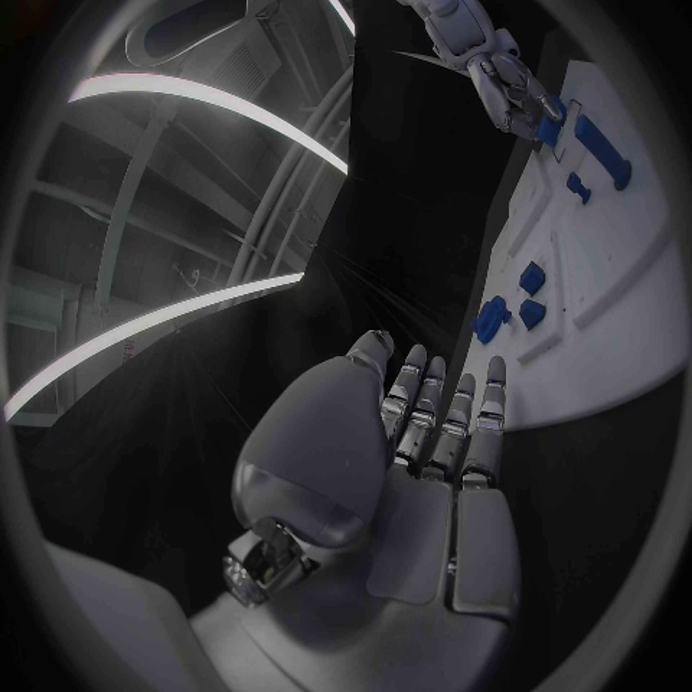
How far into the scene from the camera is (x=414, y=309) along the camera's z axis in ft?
4.68

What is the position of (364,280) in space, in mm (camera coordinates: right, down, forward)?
(125, -447, 1603)

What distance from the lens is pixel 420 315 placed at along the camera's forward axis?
1.41 meters

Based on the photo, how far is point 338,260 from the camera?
171.8cm

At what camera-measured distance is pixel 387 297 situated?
4.966 ft

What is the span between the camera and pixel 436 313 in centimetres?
136.4

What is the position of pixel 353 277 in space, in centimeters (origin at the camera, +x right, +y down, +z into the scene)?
(4.2, -47.6, 163.6)

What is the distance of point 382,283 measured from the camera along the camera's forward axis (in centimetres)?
153.9

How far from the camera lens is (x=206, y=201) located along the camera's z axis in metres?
1.57

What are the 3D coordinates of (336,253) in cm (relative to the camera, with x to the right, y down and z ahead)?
(-11.2, -69.2, 172.6)

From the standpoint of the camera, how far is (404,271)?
57.95 inches

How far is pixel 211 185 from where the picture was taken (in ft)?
5.02
